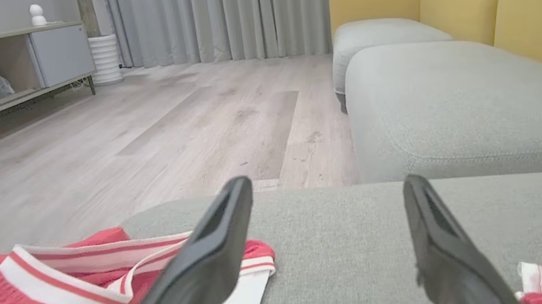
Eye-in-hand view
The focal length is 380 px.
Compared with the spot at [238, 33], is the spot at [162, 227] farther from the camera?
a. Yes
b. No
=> b
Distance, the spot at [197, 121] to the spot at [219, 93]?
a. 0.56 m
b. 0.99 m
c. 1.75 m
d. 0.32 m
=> a
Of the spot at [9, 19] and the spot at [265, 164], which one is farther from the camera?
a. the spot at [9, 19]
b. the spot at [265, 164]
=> a
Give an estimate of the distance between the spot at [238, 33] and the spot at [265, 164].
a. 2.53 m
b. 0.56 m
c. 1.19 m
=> a
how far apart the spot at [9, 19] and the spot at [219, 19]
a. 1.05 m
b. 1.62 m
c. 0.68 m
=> b
